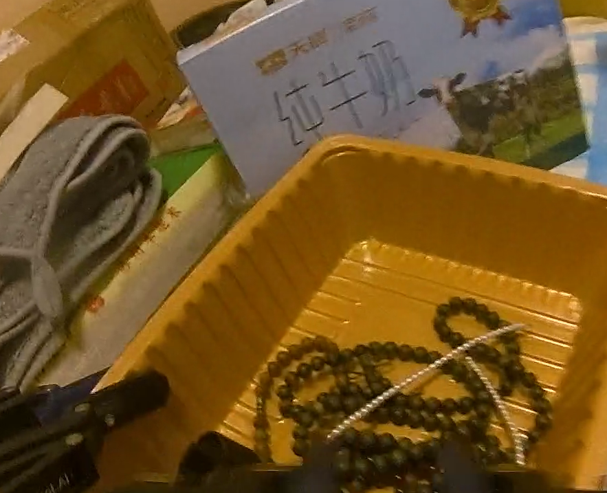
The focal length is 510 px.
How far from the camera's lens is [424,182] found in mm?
295

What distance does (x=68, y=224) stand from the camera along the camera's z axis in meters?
0.35

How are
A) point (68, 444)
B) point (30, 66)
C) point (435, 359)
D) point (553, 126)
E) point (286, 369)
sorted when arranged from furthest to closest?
point (30, 66), point (553, 126), point (286, 369), point (435, 359), point (68, 444)

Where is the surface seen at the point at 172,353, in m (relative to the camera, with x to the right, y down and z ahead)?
(-0.066, 0.051, 0.245)

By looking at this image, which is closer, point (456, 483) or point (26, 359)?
point (456, 483)

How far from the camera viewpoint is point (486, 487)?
3.20 inches

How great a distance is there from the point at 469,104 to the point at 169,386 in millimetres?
272

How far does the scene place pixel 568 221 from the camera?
0.825ft

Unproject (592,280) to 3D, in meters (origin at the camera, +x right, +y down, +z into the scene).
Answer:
(0.158, 0.015, 0.250)

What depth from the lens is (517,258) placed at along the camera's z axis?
281 mm

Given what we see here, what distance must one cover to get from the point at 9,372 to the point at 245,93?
239mm

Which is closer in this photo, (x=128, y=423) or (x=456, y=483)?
(x=456, y=483)

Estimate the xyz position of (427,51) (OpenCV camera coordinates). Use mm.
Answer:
(79, -135, 326)

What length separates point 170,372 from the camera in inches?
9.60

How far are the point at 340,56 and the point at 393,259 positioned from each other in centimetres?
13.7

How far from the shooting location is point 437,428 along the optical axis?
0.23 meters

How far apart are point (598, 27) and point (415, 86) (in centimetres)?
47.6

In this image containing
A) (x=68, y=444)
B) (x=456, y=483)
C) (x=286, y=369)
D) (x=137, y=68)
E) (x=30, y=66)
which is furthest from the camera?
(x=137, y=68)

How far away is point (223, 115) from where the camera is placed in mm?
316

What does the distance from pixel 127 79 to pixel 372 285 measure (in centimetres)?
66.5

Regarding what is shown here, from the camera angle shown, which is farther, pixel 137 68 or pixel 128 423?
pixel 137 68

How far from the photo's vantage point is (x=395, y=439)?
0.23 metres

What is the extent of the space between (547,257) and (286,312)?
0.16 meters
